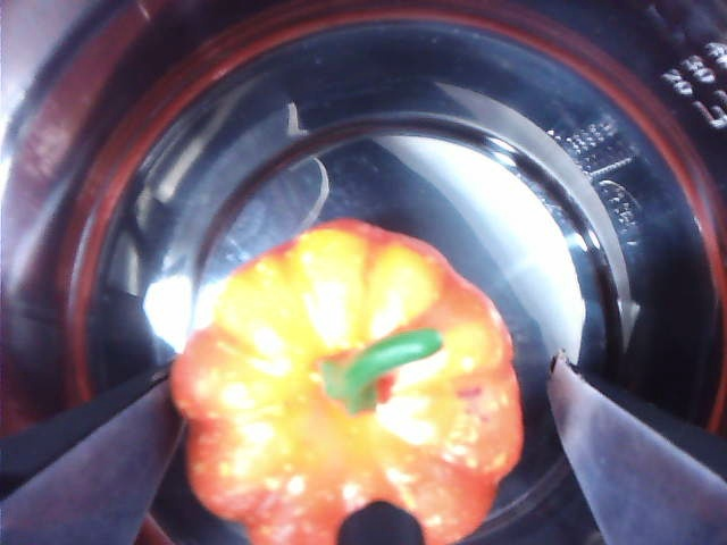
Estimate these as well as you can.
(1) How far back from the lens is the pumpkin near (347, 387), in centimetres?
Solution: ~8.8 centimetres
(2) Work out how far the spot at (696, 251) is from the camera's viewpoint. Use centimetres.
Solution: ~13.6 centimetres
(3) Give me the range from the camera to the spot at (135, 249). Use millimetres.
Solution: ~143 millimetres
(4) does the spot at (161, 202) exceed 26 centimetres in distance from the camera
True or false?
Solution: false
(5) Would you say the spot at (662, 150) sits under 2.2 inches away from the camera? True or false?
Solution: false
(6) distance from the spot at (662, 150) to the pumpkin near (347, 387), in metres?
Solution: ~0.106 metres
